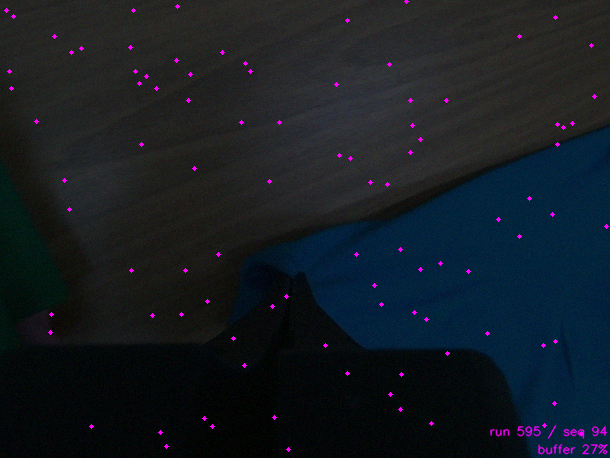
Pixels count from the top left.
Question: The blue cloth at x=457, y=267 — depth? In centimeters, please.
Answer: ~19.5 cm.

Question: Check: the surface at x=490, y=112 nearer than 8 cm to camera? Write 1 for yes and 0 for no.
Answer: 0

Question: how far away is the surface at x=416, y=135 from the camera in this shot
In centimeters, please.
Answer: ~18.4 cm.

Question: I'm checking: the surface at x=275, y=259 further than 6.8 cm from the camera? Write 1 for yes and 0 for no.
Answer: 1

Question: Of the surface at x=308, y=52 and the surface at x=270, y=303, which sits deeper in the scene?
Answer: The surface at x=308, y=52.

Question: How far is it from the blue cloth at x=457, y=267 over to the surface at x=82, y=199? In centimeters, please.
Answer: ~17.5 cm.

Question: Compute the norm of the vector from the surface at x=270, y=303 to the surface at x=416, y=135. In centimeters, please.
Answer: ~12.1 cm.

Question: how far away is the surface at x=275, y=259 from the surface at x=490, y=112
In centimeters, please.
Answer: ~14.0 cm.

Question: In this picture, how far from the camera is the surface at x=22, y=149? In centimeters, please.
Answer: ~12.7 cm.

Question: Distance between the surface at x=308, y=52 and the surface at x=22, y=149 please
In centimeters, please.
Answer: ~11.4 cm.

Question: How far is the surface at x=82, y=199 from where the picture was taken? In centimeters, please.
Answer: ~13.7 cm.

